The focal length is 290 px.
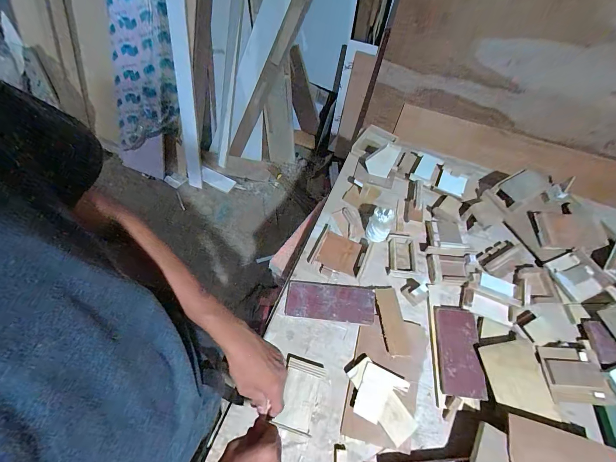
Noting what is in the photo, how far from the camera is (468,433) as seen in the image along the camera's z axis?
2.059 ft

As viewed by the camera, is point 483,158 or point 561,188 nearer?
point 561,188

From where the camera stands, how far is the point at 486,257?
32.55 inches

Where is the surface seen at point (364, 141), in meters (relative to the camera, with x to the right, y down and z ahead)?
(0.209, -0.330, 1.067)

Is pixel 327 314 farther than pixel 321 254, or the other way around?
pixel 321 254

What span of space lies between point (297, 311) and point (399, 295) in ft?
0.905

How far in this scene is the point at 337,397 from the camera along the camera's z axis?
65.8cm

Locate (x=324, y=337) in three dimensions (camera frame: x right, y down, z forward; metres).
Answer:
(0.042, 0.267, 0.723)

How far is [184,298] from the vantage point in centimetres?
42.7

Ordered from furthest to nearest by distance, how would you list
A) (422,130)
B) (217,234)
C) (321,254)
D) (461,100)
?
(217,234)
(422,130)
(461,100)
(321,254)

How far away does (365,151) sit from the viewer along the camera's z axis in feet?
3.322

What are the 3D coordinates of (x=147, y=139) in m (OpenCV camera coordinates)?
(-1.026, -0.586, 1.850)

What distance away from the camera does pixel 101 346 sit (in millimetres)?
239

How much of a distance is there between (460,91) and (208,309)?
139.4cm

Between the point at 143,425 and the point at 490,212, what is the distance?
0.938 m

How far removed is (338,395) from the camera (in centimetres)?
65.9

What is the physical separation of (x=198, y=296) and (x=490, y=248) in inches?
32.25

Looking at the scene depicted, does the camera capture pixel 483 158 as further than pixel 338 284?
Yes

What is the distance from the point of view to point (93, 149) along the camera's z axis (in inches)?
12.34

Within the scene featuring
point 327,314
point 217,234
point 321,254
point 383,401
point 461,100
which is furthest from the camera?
point 217,234

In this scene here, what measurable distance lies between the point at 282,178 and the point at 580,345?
5.065 feet

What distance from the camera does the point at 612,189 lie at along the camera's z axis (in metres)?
1.357

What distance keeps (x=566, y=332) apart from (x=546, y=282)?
5.12 inches
